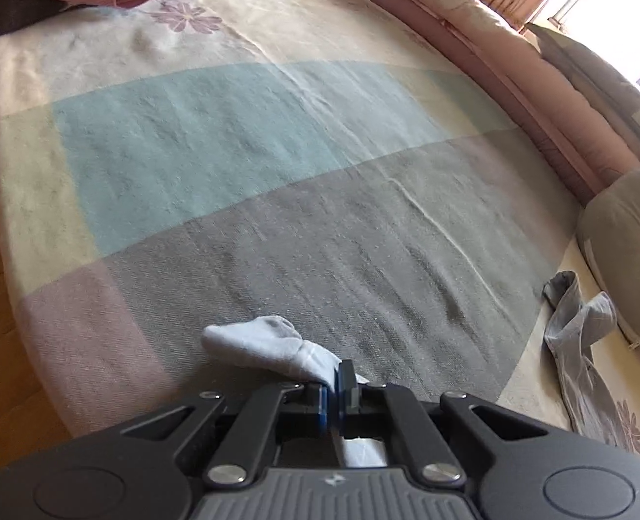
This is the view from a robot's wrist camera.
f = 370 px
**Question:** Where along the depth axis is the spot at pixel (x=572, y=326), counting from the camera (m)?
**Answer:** It's 0.314 metres away.

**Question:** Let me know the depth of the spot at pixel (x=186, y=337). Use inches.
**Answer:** That's 7.5 inches.

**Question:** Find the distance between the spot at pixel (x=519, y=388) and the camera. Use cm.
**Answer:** Approximately 27.3 centimetres.

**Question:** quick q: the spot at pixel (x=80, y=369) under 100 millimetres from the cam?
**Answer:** no

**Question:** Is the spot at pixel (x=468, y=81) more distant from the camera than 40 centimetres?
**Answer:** yes

